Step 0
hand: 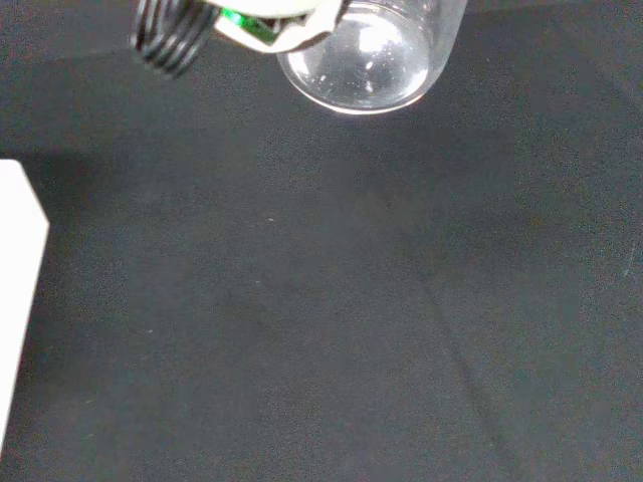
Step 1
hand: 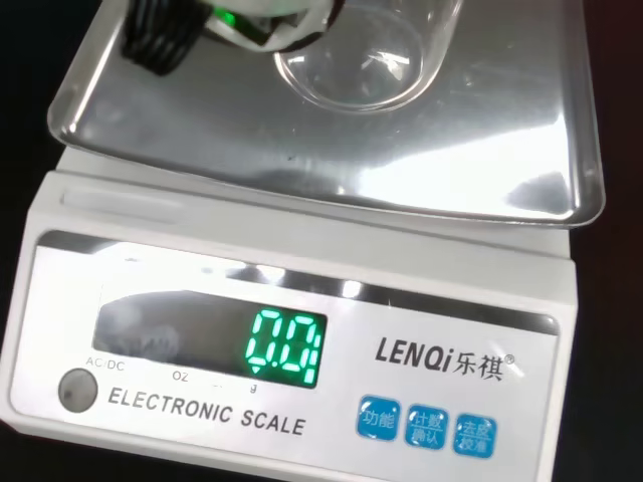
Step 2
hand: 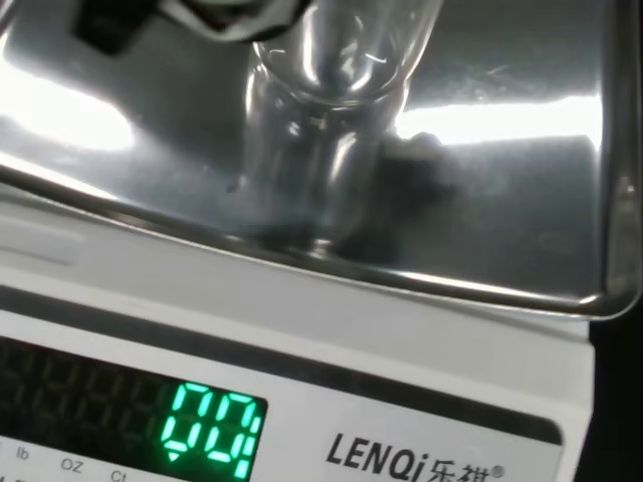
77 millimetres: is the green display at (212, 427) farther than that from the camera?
yes
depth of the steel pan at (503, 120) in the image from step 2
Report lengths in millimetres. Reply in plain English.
Relative to the camera, the steel pan at (503, 120) in the image from step 2 sits at a depth of 179 millimetres.
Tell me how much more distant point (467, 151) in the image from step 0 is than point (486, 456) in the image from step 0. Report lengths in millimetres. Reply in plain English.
The difference in camera distance, point (467, 151) in the image from step 0 minus point (486, 456) in the image from step 0, is 116 millimetres.
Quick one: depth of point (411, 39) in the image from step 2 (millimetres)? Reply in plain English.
Seen from the camera, point (411, 39) in the image from step 2 lies at a depth of 183 millimetres.
